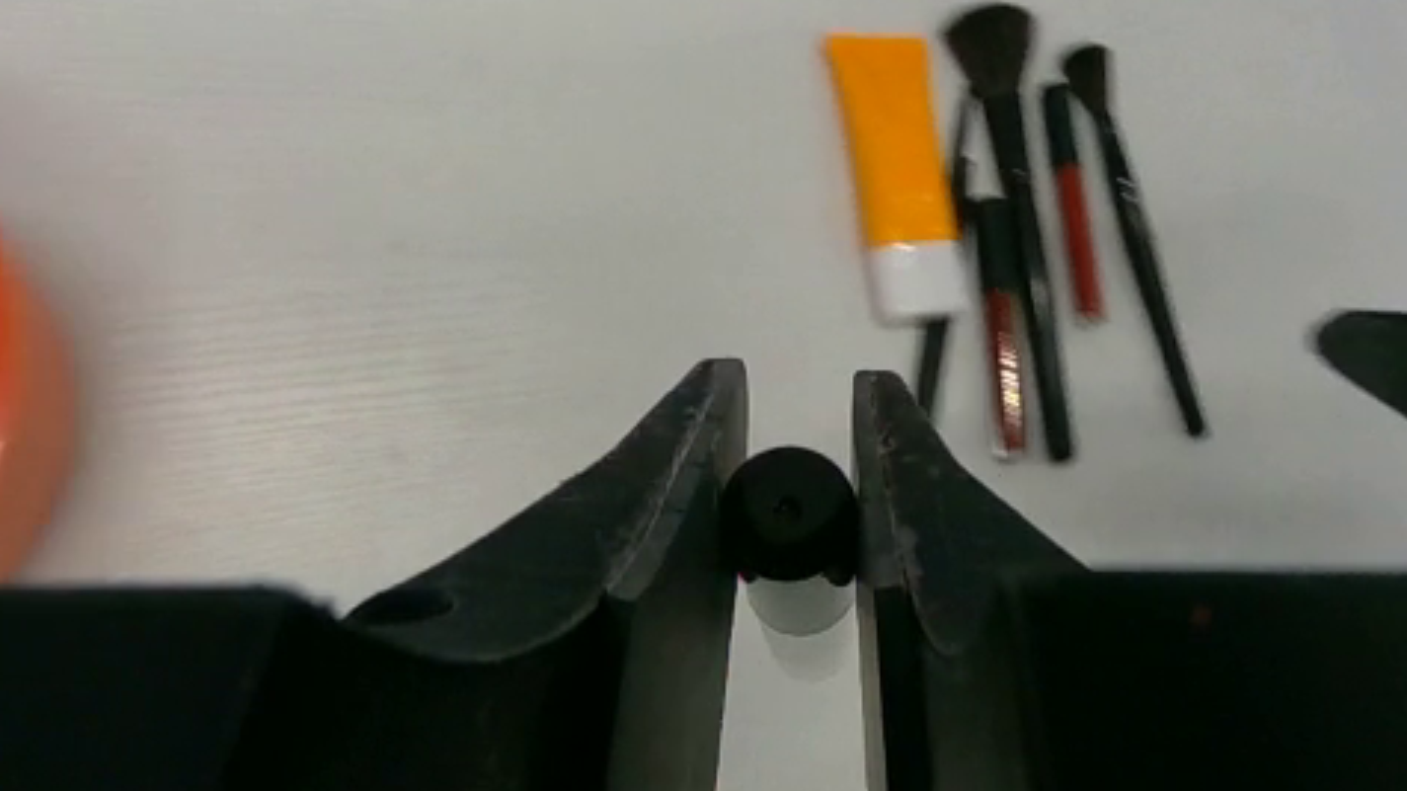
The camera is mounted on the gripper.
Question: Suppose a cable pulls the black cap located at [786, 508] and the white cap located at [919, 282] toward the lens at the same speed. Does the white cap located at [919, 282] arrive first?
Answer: No.

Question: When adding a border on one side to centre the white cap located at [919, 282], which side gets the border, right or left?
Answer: Right.

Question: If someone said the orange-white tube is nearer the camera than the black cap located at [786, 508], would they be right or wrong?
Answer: Wrong.

